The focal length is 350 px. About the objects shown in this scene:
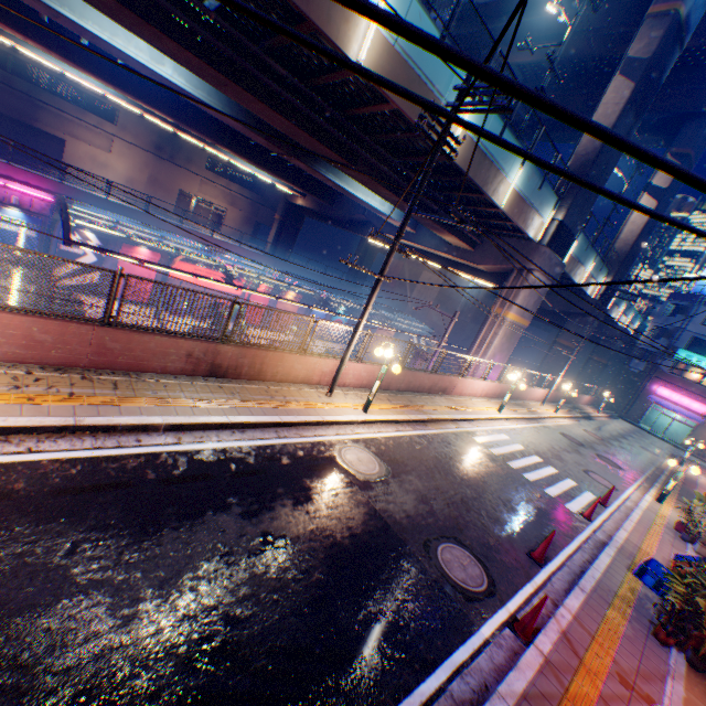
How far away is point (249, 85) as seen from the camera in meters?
11.8

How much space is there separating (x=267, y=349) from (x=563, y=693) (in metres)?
9.02

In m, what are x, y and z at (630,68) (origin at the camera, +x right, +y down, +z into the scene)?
(14.75, -15.10, 18.77)

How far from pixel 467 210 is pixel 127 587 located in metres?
21.9

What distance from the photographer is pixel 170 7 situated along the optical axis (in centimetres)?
964

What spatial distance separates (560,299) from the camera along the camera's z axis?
3195cm

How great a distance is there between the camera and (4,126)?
3506 cm

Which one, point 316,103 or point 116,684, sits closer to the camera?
point 116,684

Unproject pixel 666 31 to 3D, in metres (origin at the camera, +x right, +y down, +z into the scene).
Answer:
(15.98, -16.37, 17.97)

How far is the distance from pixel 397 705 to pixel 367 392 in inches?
377

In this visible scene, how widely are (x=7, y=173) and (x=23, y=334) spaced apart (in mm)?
23188

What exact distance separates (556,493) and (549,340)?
2825 inches

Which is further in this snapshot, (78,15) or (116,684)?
(78,15)

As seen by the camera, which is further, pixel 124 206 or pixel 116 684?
pixel 124 206

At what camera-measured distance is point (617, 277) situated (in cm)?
3048

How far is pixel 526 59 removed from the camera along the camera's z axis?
28.9m

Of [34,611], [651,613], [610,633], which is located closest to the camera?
[34,611]

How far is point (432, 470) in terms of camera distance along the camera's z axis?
33.5 ft

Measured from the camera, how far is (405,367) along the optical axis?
570 inches

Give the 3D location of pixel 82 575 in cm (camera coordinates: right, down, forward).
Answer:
(-318, 261, 415)

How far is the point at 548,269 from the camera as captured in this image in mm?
21688

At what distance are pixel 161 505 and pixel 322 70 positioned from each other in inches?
537

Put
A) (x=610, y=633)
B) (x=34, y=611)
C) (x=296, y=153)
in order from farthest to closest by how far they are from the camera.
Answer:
(x=296, y=153)
(x=610, y=633)
(x=34, y=611)
